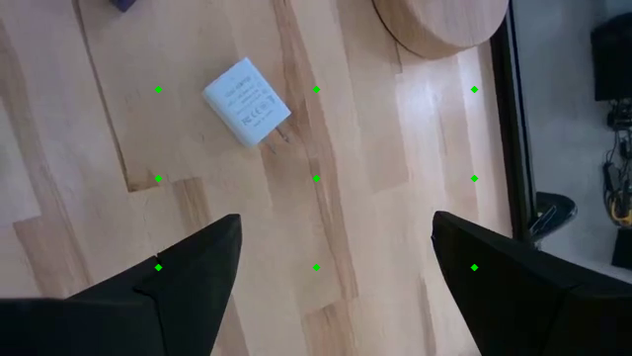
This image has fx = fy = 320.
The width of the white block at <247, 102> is 46mm.
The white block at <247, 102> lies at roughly 204mm from the camera.
